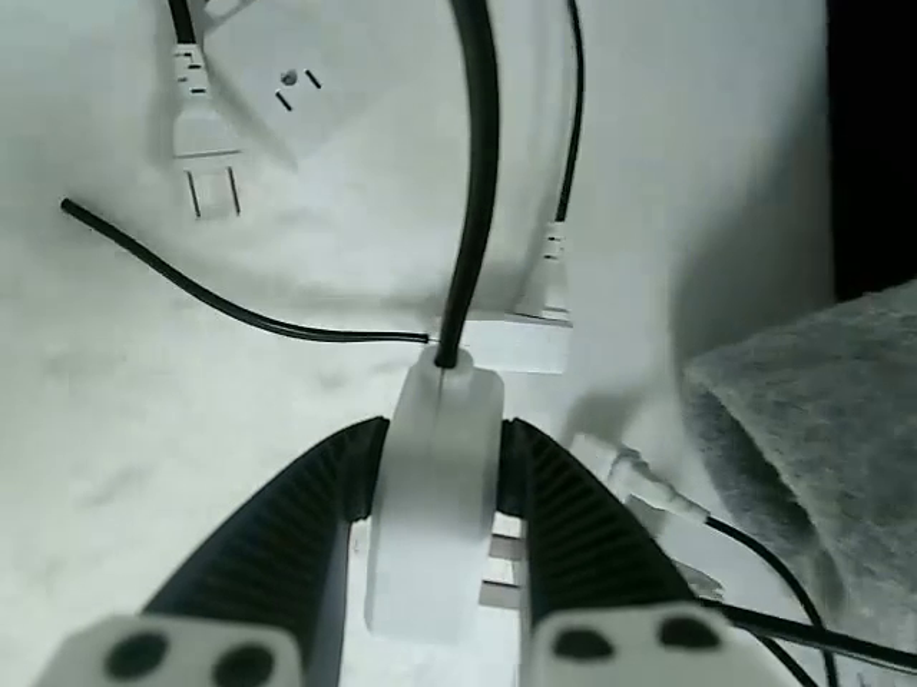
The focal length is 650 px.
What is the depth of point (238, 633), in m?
0.074
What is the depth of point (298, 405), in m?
0.253
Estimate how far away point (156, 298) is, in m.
0.229
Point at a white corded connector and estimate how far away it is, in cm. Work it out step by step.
Pixel: (205, 139)
Edges: (207, 72), (207, 216)
Size in pixels = 216 − 72 = 144 px
Actual size ≈ 4.7 cm
Distance from the camera = focal length × actual size / size in pixels = 650 × 4.7 / 144 = 21.2 cm
